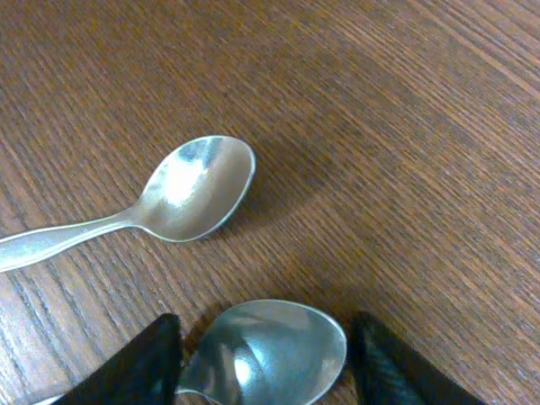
**How far into the scene is the pale handle @ (18, 251), counting from the camera? Answer in a sentence.**
The image puts the pale handle @ (18, 251) at a depth of 4.3 in.

**Left or right: where is the pale handle @ (18, 251) relative to the jaws? Answer in a sentence.**
In this image, the pale handle @ (18, 251) sits on the gripper's left.

**What vertical offset, in the gripper frame, lies between the pale handle @ (18, 251) and the gripper's approach axis? Answer in a sentence.**
Seen from the wrist camera, the pale handle @ (18, 251) sits off the gripper axis vertically, at 0.4 in up.

